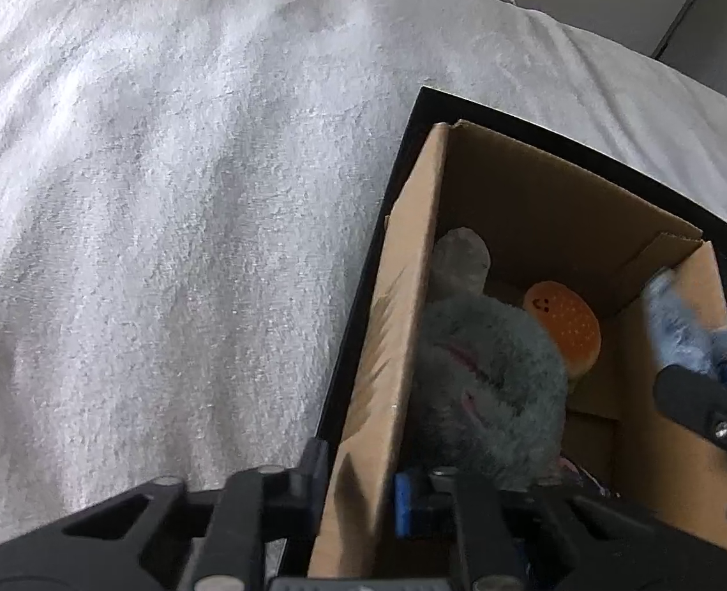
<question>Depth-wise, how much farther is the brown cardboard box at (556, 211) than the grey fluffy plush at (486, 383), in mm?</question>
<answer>The additional distance from the camera to the brown cardboard box at (556, 211), beyond the grey fluffy plush at (486, 383), is 39 mm.</answer>
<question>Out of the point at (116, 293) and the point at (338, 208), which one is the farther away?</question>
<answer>Checking the point at (116, 293) against the point at (338, 208), the farther from the camera turns out to be the point at (338, 208).</answer>
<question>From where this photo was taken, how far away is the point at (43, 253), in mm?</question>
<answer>The point at (43, 253) has a depth from the camera of 223 mm.</answer>
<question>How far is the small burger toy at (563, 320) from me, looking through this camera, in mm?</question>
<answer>The range from the camera to the small burger toy at (563, 320) is 205 mm.</answer>
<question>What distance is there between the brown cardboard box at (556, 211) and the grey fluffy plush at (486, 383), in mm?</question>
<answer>The distance separating the brown cardboard box at (556, 211) and the grey fluffy plush at (486, 383) is roughly 89 mm.</answer>
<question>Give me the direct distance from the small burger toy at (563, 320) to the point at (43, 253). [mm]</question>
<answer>From the small burger toy at (563, 320) to the point at (43, 253) it is 275 mm.</answer>
